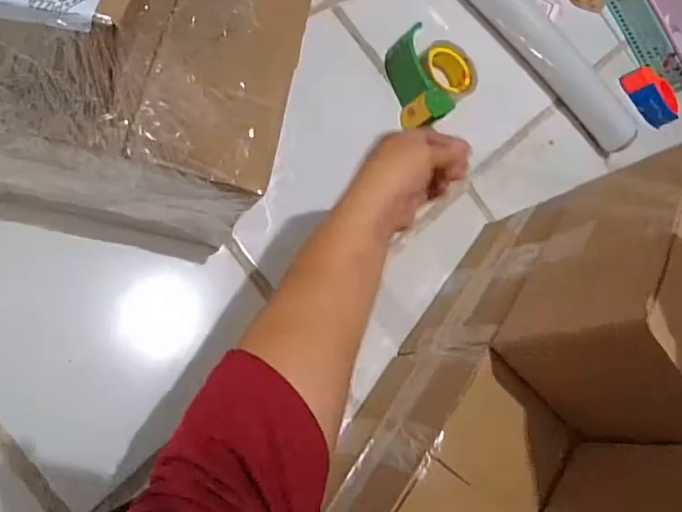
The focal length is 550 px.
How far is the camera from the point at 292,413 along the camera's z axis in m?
0.301

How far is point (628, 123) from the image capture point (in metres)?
0.855

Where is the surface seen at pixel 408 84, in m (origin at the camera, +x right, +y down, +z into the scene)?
(0.084, -0.221, 0.682)

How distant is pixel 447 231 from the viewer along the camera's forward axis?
2.256ft

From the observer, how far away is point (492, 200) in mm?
730

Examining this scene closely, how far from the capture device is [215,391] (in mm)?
304

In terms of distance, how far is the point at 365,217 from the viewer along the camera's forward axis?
0.364 meters

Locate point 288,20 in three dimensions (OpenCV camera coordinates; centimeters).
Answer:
(-4.9, -20.3, 44.6)

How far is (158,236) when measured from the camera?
0.534m

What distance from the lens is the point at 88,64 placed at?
0.294 metres

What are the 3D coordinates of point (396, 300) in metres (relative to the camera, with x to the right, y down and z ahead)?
(0.066, 0.052, 0.655)

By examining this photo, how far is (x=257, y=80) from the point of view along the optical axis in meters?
0.405
